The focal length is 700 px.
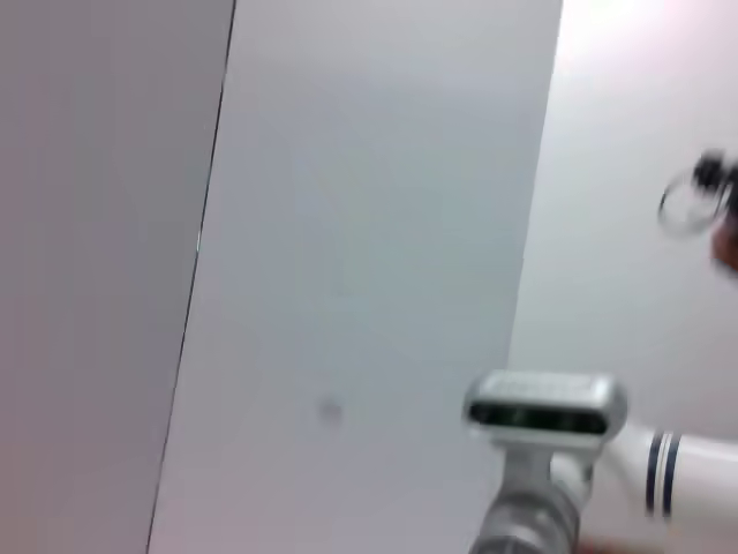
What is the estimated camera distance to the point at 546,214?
1741mm

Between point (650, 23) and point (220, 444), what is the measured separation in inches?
56.31

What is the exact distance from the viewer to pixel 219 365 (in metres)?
0.887

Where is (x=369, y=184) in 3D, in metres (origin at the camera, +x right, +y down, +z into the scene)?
(0.010, -0.121, 0.882)

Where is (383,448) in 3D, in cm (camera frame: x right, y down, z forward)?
(2.7, 20.3, 85.0)

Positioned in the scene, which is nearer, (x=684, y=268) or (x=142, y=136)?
(x=142, y=136)

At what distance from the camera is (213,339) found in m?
0.891

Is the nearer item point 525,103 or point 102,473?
point 102,473

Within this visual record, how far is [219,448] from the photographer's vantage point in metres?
0.876

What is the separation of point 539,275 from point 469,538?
1030mm

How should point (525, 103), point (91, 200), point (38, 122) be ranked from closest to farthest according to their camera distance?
point (38, 122), point (91, 200), point (525, 103)

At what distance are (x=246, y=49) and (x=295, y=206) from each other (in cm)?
21.6

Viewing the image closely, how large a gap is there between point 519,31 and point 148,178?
478 mm

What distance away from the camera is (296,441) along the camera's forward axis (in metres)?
0.865

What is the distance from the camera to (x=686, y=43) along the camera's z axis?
1.664 meters

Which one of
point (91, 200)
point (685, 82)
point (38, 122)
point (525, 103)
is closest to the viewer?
point (38, 122)

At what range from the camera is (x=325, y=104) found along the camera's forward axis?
35.28 inches

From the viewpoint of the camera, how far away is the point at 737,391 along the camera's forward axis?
1648 mm

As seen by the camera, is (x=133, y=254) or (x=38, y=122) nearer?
(x=38, y=122)

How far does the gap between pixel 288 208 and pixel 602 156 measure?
1.070 meters

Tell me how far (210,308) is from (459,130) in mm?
384

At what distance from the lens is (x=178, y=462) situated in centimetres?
87.9

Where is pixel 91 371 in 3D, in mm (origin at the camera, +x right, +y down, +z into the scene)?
(-262, 88, 689)
